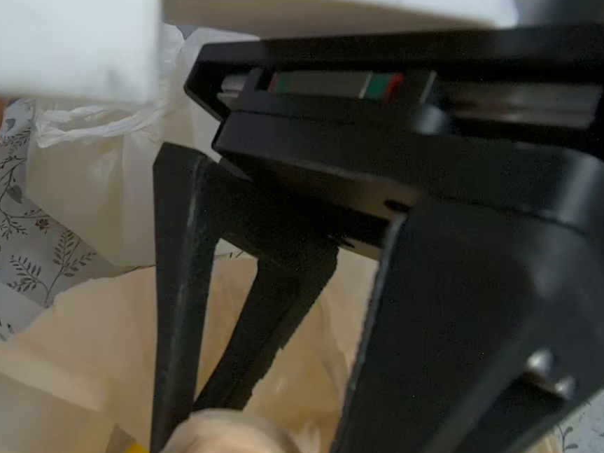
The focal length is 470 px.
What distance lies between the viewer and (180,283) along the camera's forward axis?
10.6cm

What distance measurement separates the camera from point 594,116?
0.233ft

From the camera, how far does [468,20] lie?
0.077 m

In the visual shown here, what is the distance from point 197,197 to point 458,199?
2.27 inches

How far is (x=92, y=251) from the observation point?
408mm

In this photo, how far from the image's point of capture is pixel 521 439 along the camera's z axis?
7.8 cm

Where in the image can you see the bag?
(26, 383)

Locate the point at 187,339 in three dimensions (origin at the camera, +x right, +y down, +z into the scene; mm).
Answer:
(-28, 25, 108)

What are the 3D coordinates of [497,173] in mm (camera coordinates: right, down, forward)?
(25, -7, 71)

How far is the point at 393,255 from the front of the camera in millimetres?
75

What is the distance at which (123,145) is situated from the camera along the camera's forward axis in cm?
34.4

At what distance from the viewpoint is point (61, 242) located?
1.343 feet
